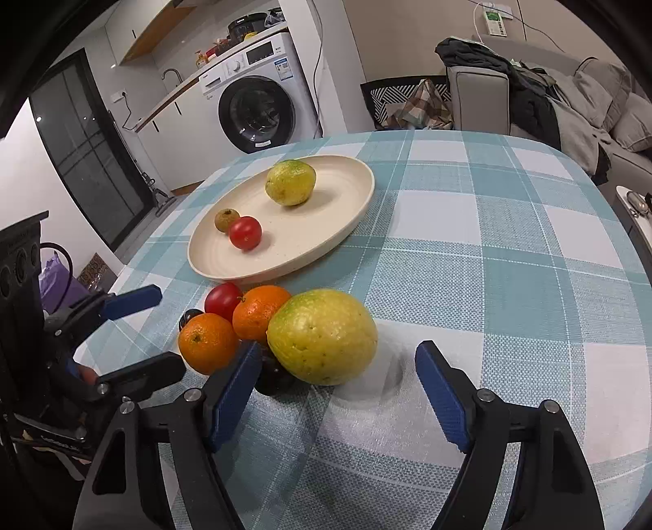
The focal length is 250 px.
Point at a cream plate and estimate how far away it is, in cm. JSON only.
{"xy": [297, 234], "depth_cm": 22.0}
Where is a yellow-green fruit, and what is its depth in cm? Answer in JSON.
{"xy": [322, 335], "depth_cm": 10.0}
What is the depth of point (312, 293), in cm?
11.4
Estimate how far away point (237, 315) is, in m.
0.136
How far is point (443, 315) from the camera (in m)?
0.139
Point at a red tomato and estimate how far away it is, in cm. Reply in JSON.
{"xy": [245, 232], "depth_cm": 20.7}
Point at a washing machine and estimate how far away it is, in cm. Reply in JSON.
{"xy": [254, 76], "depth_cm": 82.8}
